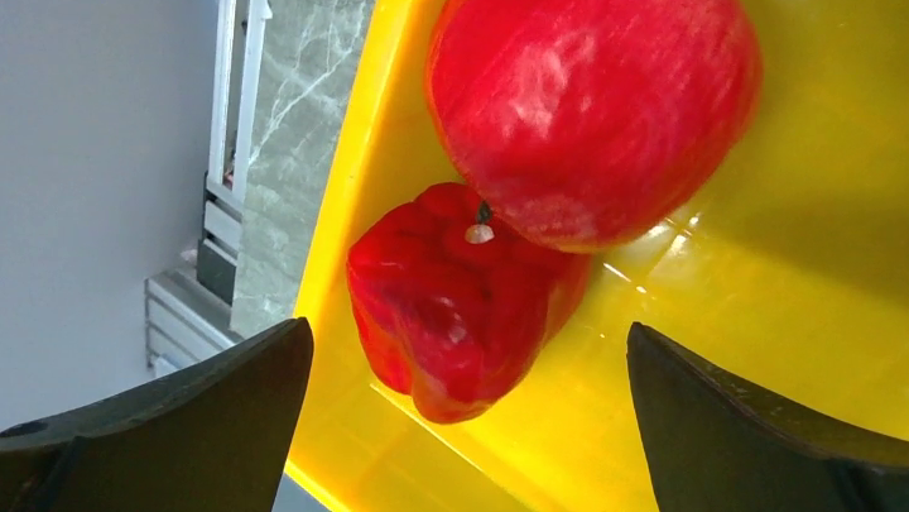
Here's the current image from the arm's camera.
For the fingers to line up with the yellow tray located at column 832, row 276, the hand should shift 11.3 centimetres right.
The forward offset of the yellow tray from the gripper's fingertips along the approach axis is 2.6 centimetres.
The distance from the fingertips to the red pepper is 1.1 centimetres.
